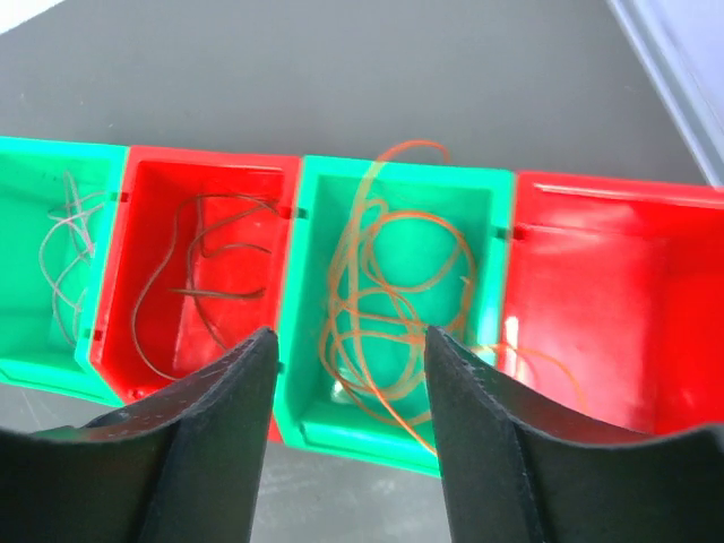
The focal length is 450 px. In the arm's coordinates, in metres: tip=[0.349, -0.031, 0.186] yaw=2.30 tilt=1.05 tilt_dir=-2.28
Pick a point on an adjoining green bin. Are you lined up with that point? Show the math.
Adjoining green bin: pixel (43, 361)
Where the gripper would land, going straight down: (404, 342)
Offset right in the image ≈ -0.270 m
Offset up in the image ≈ -0.017 m
Image right, in the arm's axes = (cos(yaw), sin(yaw)) = (cos(2.30), sin(2.30)) = (-0.666, 0.746)
Image up, in the arm's axes = (-sin(yaw), cos(yaw)) = (-0.746, -0.666)
Move = offset right × image right + offset up × image up = -0.270 × (-0.666, 0.746) + (-0.017) × (-0.746, -0.666) = (0.193, -0.190) m
Goal = tip + move = (0.349, -0.031) + (0.193, -0.190) = (0.542, -0.221) m
Distance to move = √(0.193² + (-0.190)²) = 0.271 m
Lined up (within 0.02 m)? 0.271 ≥ 0.02, so no
